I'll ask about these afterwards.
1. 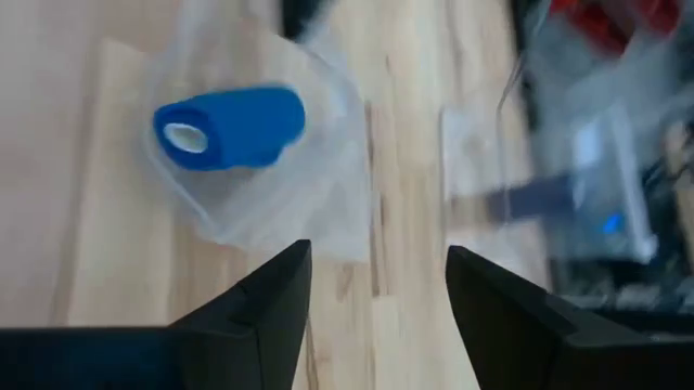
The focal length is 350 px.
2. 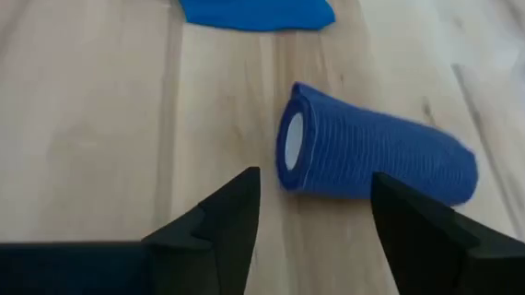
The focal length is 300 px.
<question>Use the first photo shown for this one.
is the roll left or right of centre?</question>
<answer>left</answer>
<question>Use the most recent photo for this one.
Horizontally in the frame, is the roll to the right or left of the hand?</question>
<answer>right</answer>
